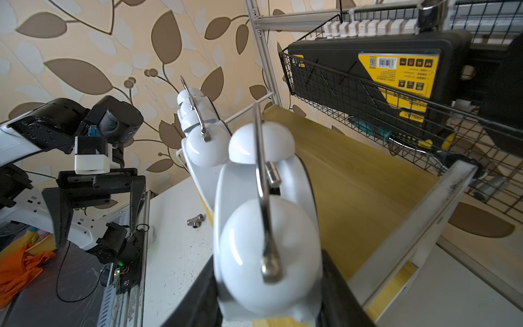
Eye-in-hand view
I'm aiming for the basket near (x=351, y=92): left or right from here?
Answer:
right
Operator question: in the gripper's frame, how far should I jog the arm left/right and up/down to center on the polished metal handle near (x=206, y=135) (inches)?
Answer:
2.0 in left, 1.5 in up
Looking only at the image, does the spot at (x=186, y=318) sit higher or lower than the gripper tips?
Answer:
lower
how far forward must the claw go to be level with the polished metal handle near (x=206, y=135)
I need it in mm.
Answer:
80 mm
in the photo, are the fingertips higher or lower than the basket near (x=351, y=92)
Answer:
lower
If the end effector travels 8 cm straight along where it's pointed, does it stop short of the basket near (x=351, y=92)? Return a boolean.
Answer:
true
